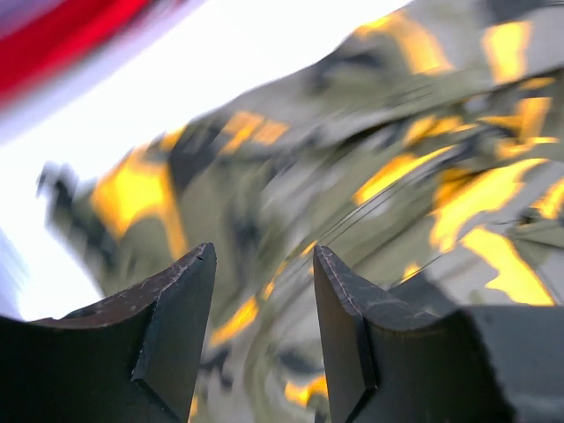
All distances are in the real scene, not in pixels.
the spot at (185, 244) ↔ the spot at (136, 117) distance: 12.6cm
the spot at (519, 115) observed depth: 28.3cm
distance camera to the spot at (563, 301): 31.2cm
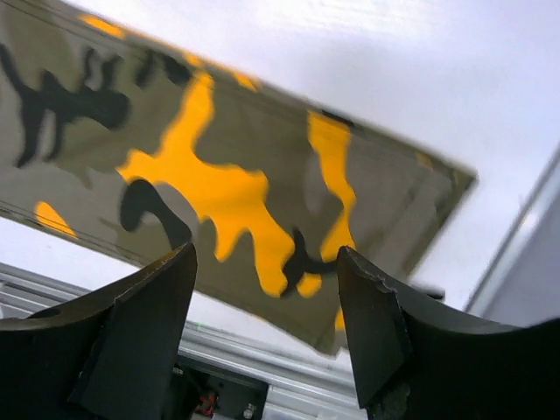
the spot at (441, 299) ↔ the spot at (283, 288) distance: 12.9cm
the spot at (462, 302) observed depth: 27.3cm
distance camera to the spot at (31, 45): 24.2cm
